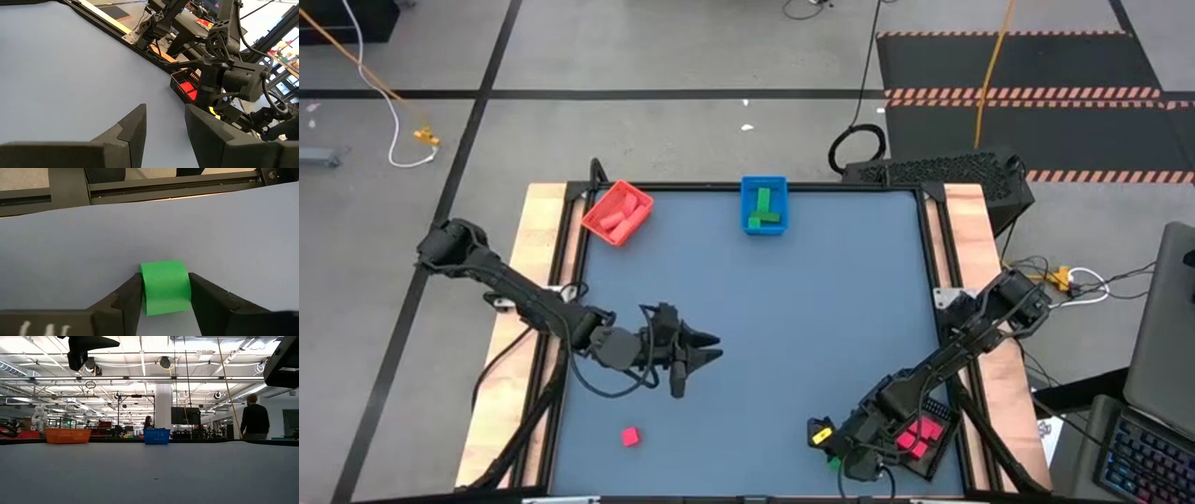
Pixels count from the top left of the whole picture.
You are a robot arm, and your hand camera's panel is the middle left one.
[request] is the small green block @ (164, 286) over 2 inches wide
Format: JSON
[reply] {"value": false}
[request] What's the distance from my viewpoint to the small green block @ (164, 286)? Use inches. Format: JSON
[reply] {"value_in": 3.7}
